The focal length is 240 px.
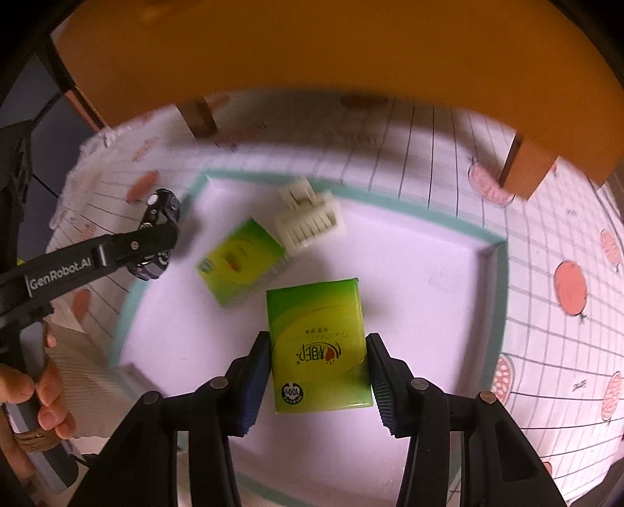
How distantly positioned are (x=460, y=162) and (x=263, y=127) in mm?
253

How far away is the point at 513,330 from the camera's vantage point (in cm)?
14.3

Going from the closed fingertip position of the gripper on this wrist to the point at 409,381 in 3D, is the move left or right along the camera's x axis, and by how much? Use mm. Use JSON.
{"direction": "right", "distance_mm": 32}

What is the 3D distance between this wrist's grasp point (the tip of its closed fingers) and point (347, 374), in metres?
0.04

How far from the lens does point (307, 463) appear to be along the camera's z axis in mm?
132

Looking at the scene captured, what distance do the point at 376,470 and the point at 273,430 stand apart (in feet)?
0.26

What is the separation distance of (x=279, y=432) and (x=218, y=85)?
0.22 m

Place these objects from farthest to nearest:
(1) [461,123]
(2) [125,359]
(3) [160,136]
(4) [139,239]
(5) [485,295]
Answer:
(3) [160,136] → (1) [461,123] → (2) [125,359] → (5) [485,295] → (4) [139,239]

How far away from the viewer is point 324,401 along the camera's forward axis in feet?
0.31

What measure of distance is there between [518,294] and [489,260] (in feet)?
0.14

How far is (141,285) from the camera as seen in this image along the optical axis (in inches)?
7.19

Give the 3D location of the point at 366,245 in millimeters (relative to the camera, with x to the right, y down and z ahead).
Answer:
(40, -23, 187)

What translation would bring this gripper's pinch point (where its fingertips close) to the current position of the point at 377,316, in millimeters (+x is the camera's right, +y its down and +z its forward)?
(42, -7, 36)

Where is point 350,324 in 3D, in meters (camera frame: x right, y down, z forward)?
(0.015, 0.022, 0.106)

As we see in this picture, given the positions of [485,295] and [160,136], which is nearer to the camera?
[485,295]

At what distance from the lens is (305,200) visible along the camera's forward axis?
158 millimetres

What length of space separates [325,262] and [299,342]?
0.09 meters

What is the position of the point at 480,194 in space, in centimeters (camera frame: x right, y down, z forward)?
(16.8, -8.2, 19.3)

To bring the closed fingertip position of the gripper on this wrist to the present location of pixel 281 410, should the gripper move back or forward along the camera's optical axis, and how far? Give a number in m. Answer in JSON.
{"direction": "back", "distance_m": 0.033}

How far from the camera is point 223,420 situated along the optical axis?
62 millimetres

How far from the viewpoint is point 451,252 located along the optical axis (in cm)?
17.3

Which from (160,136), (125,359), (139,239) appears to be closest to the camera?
(139,239)

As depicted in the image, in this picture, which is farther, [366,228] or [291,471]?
[366,228]

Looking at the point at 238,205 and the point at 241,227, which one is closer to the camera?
the point at 241,227

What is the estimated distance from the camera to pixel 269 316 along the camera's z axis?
0.360ft

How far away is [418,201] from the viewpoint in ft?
0.65

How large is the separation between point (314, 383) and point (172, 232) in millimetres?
144
